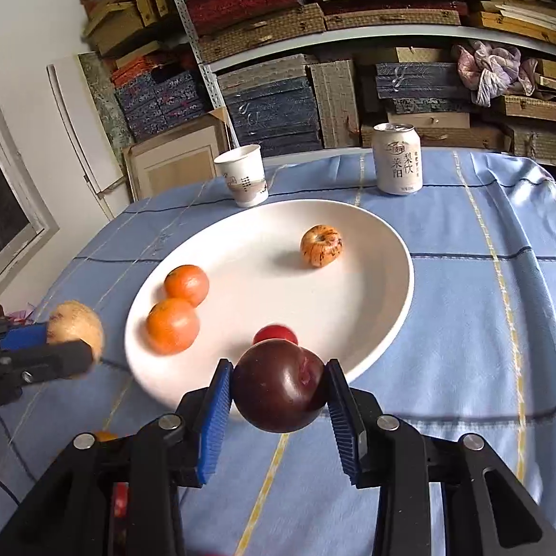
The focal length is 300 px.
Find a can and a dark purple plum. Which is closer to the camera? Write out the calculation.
Can: pixel (398, 158), depth ≈ 31.3 cm
Dark purple plum: pixel (281, 385), depth ≈ 10.2 cm
Comparison: 10.2 < 31.3
Closer: dark purple plum
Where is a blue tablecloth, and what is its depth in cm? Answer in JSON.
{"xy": [517, 325], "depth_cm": 17.6}
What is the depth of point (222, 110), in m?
1.090
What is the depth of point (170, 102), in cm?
119.5
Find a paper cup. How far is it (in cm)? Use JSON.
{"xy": [243, 174], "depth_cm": 40.0}
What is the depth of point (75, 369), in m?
0.116
